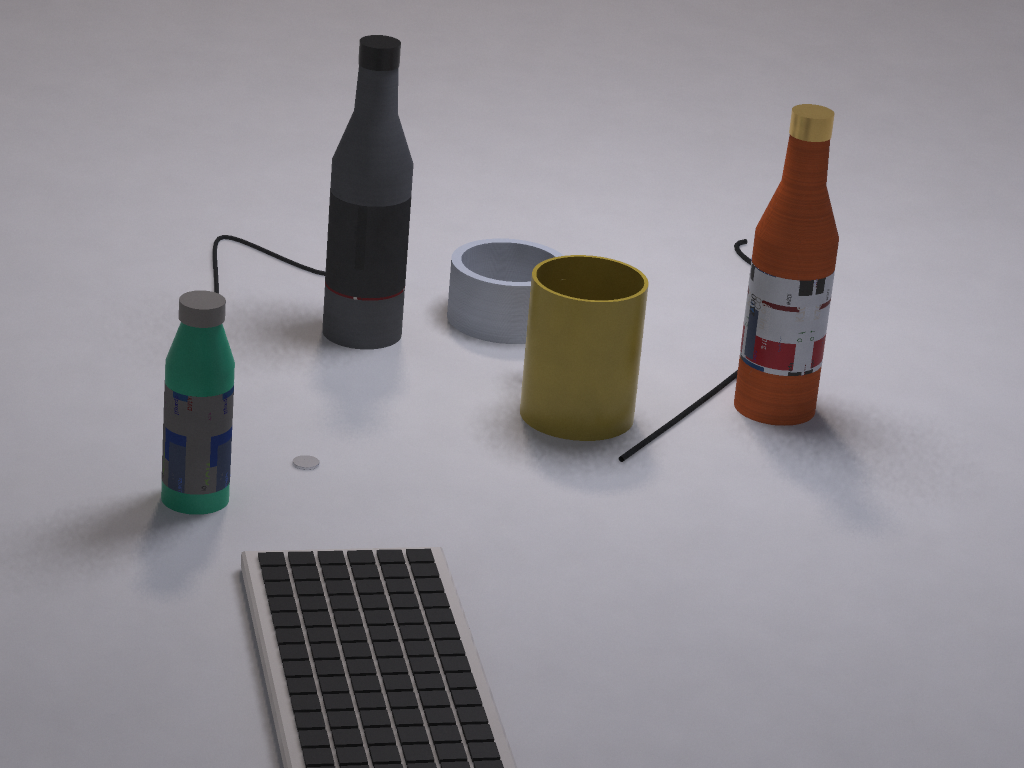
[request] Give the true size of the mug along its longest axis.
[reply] approximately 0.13 m
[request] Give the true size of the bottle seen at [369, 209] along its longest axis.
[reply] approximately 0.24 m
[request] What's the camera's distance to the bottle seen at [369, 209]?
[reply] approximately 2.13 m
